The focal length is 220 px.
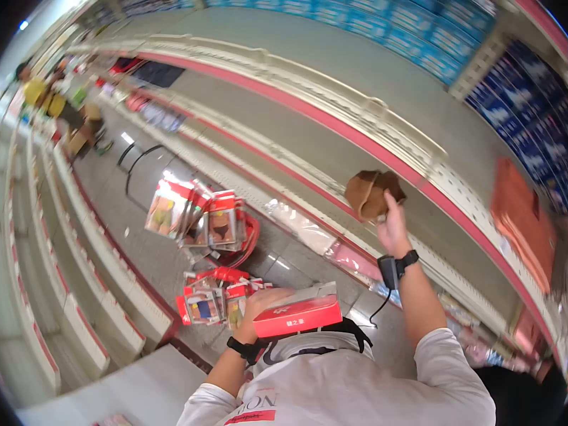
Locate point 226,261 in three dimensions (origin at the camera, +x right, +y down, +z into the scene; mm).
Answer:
(-335, 278, 1217)

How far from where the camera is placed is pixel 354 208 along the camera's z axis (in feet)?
1.50

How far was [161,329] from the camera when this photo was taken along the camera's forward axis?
3.626 ft

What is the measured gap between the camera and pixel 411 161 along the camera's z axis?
305 mm

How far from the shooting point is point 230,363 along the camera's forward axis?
14.20 inches

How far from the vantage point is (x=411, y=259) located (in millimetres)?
388

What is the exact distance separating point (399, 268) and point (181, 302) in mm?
867

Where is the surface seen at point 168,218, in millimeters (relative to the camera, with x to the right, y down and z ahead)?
(-416, 14, 713)

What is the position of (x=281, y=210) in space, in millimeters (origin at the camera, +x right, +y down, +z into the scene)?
(-13, -14, 1217)

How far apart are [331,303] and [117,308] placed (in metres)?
1.25

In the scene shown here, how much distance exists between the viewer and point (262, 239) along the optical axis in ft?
4.95

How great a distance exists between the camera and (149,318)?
1.10 meters

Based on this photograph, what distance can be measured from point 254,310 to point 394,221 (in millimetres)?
345

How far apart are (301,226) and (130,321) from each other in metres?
1.15

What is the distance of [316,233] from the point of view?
1192 millimetres

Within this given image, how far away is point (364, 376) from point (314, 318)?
132 mm

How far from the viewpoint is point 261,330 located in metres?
0.30
